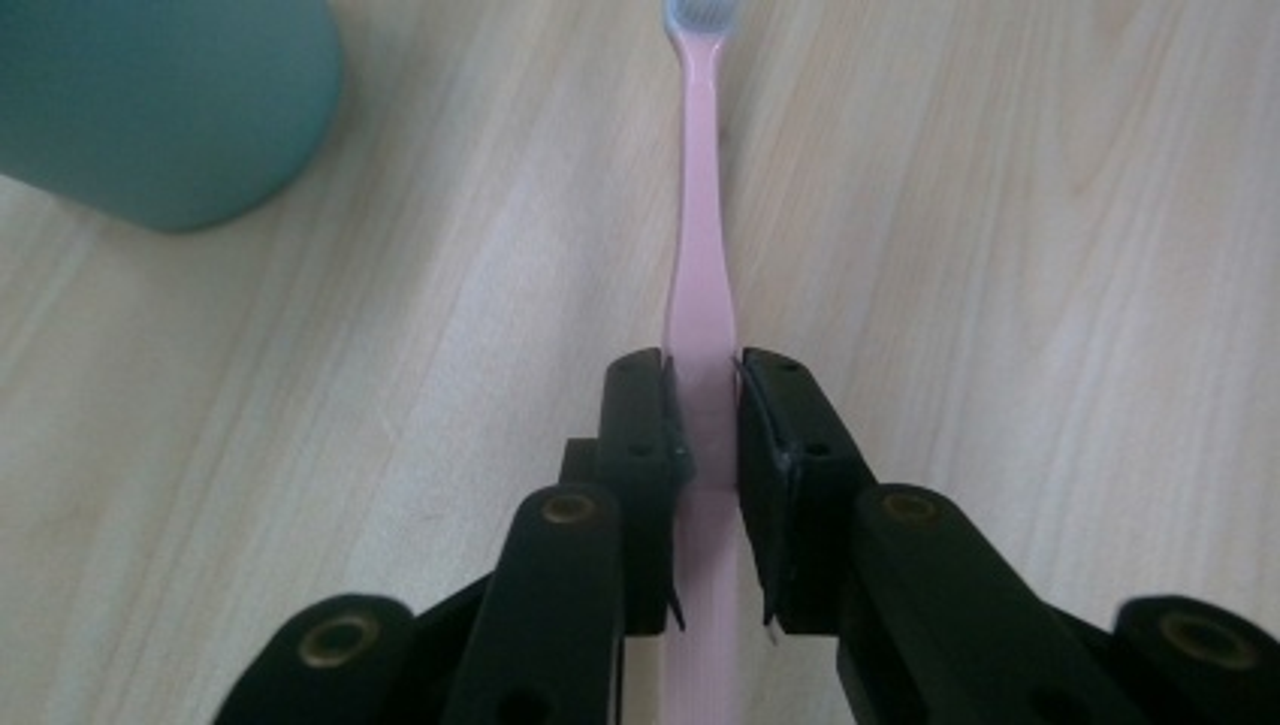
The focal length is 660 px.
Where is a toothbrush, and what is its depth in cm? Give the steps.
Position in the image: (698, 339)
Endpoints: (671, 362), (735, 362)
Span in pixels = 735 - 671 = 64 px
True span ≈ 1.0 cm
Distance from the camera = focal length · true span / span in pixels = 660 · 1.0 / 64 = 10.3 cm
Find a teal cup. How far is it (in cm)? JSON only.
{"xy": [170, 95], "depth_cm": 9.7}
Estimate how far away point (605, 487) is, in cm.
7.5
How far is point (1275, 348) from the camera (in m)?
0.144
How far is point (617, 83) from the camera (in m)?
0.144
